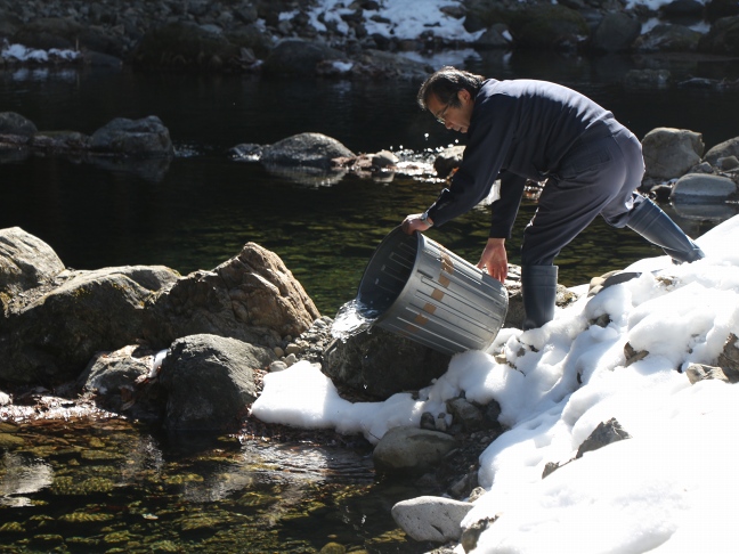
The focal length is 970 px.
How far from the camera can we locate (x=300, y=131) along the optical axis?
22.7m

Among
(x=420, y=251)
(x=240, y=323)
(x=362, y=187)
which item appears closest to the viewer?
(x=420, y=251)

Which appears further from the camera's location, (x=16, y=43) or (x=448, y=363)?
(x=16, y=43)

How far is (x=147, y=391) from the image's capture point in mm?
7295

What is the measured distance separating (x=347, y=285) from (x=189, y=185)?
7.38 m

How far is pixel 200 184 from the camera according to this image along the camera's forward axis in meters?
17.2

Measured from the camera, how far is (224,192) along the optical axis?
16.4 metres

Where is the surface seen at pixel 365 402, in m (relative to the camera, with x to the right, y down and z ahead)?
(-0.03, 0.86, 6.64)

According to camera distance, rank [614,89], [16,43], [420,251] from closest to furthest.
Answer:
[420,251] → [614,89] → [16,43]

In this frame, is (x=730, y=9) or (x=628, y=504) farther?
(x=730, y=9)

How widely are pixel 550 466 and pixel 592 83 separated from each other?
87.5ft

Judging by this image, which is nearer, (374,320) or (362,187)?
(374,320)

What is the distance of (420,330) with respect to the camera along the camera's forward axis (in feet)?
20.0

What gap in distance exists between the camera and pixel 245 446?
6.45 meters

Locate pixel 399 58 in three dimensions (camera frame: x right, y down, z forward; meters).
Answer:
(1.12, -8.08, 35.97)

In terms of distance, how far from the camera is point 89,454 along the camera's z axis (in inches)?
249

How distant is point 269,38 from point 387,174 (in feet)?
74.3

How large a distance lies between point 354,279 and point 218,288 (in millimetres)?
2834

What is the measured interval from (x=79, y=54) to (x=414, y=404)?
35.7 m

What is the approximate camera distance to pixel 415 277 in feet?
19.0

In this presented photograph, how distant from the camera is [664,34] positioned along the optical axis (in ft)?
130

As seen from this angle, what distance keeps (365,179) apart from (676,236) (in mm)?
11851

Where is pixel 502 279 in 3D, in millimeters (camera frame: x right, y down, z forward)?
(890, 19, 6509)
